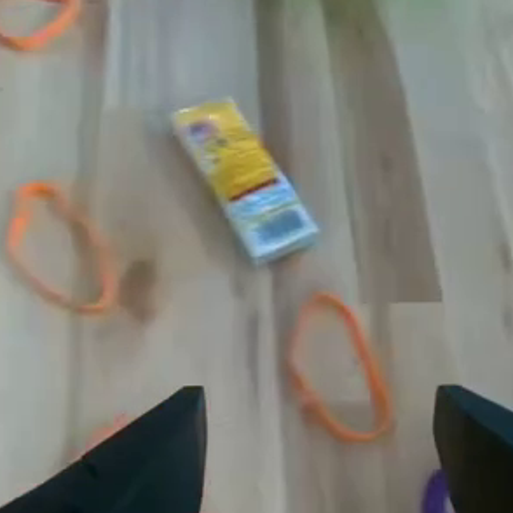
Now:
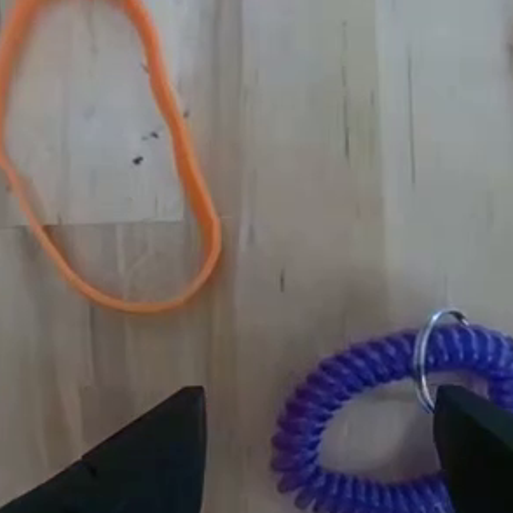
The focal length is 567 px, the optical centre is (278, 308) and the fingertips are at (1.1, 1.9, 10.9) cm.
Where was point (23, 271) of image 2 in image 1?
[303, 423]
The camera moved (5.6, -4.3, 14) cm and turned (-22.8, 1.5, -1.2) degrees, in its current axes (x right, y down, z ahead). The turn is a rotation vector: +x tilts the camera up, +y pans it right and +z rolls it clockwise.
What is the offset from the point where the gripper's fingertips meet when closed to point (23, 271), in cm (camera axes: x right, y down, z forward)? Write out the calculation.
Same point in image 1: (303, 423)
Lens distortion: small
Without the rotation = (303, 423) rotated by (22.8, -1.5, 1.2) degrees = (288, 195)
Parallax in x = 288 - 23 = 265 px
Pixels from centre = 288 - 278 = 10 px
Depth = (focal length * move right - pixels from centre * move ahead) / parallax = (567 * 5.6 - 10 * 14) / 265 = (3175.2 - 140) / 265 = 3035.2 / 265 = 11.5 cm
Right of the camera = (x - centre x) * depth / focal length = (23 - 278) * 11.5 / 567 = -5.2 cm
Down from the camera = (y - centre y) * depth / focal length = (271 - 308) * 11.5 / 567 = -0.8 cm
From the fingertips = (right, down, depth) - fingertips = (-5.2, -0.8, 11.5) - (1.1, 1.9, 10.9) = (-6.3, -2.7, 0.6) cm
Is that point where the fingertips would close? no
